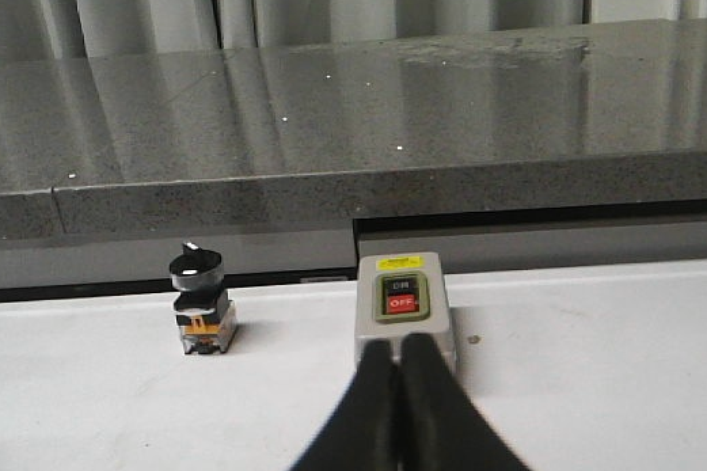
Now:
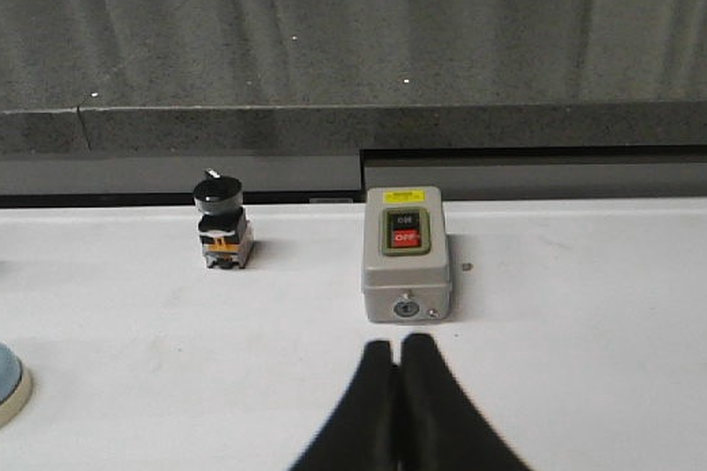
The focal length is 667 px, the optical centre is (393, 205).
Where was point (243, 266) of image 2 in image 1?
[225, 351]
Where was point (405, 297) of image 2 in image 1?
hidden
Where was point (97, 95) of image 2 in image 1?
[74, 176]
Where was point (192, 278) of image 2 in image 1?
[167, 367]
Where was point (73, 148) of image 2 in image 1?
[47, 232]
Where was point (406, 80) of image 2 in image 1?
[399, 147]
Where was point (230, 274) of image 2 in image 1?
[209, 360]
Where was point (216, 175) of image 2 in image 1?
[194, 247]
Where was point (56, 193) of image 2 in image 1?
[28, 285]
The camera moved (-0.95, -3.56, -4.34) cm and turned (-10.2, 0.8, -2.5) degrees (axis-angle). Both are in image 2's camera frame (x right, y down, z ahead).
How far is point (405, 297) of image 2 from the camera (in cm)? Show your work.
In image 1: hidden, so can't triangulate
Estimated depth ≈ 43.6 cm
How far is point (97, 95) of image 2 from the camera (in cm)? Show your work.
In image 1: (74, 176)
Lens distortion: small
With the camera's turn undone = (74, 176) rotated by (10.2, -0.8, 2.5) degrees = (58, 39)
Shift in y = 39 − 95 = -56 px
Pixels from centre = 39 − 205 = -166 px
Depth = (focal length × move down − pixels from centre × move ahead) ÷ shift = (667 × (-3.56) − (-166) × (-4.34)) ÷ (-56) = (-2374.52 − 720.44) ÷ (-56) = -3094.96 ÷ (-56) = 55.3 cm
